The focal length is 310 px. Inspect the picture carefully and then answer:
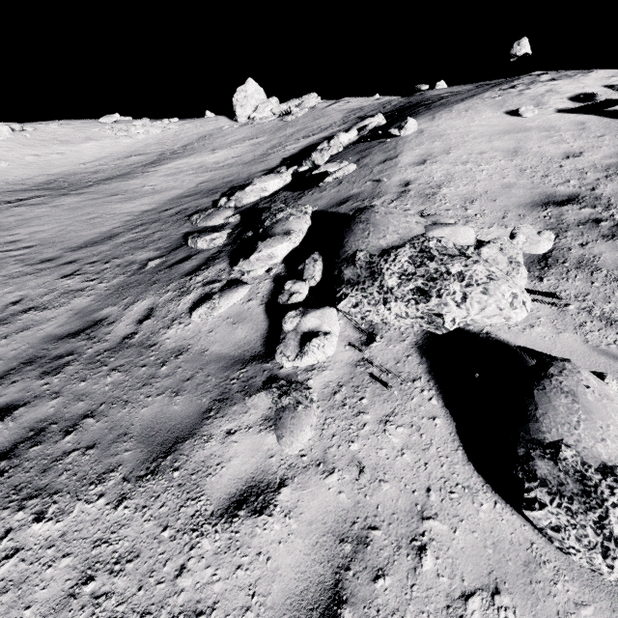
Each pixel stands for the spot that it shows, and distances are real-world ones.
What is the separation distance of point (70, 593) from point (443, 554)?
9.93 ft

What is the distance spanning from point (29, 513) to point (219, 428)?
6.28 ft

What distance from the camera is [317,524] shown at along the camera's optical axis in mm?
2689

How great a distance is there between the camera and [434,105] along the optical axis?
40.4 ft

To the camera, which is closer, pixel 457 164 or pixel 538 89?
pixel 457 164

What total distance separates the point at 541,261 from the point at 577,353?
1.86 metres

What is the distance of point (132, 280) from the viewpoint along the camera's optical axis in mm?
7258

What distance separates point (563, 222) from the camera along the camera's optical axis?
5320 millimetres

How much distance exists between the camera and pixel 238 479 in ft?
10.1

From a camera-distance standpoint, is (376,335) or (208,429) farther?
(376,335)

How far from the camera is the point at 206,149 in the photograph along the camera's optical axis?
22.0 meters

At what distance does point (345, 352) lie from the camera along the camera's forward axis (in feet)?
13.5

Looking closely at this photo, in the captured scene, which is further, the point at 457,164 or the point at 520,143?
the point at 520,143

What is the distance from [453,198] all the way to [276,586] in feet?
21.6

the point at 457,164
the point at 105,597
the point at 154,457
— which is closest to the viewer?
the point at 105,597

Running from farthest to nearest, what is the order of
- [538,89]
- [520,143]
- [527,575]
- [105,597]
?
[538,89]
[520,143]
[105,597]
[527,575]

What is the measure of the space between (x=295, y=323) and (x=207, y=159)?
18.7 m

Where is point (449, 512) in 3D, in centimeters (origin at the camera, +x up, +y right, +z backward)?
(-171, 118, -260)

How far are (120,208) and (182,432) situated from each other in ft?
43.0

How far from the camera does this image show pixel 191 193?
1355 cm

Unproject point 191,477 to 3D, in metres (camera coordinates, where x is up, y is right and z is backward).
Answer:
(-1.71, -1.19, -3.13)

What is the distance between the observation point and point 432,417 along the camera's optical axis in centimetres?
327

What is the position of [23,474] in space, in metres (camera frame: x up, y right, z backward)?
(-1.84, -3.17, -3.44)
